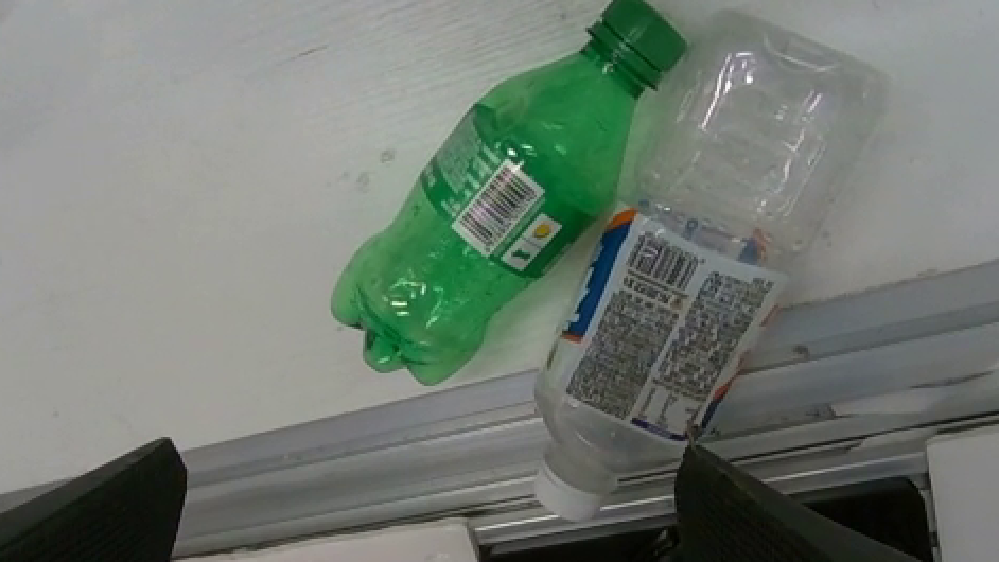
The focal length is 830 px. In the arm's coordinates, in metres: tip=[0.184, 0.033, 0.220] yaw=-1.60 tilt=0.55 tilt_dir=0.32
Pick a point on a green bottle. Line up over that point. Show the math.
Green bottle: at (474, 236)
Where the gripper would land: (536, 254)
Gap right in the picture ~ -0.021 m
Gap up in the picture ~ 0.006 m
Picture right, in the arm's axes = (cos(yaw), sin(yaw)) = (cos(-1.60), sin(-1.60)) = (-0.029, -1.000)
Picture up, in the arm's axes = (-sin(yaw), cos(yaw)) = (1.000, -0.029)
Move = gap right * picture right + gap up * picture up = -0.021 * (-0.029, -1.000) + 0.006 * (1.000, -0.029) = (0.007, 0.021) m
New position = tip + move = (0.184, 0.033) + (0.007, 0.021) = (0.191, 0.054) m
Distance to move = sqrt(0.007**2 + 0.021**2) = 0.022 m
Lined up to begin with (within 0.02 m)? 0.022 >= 0.02, so no
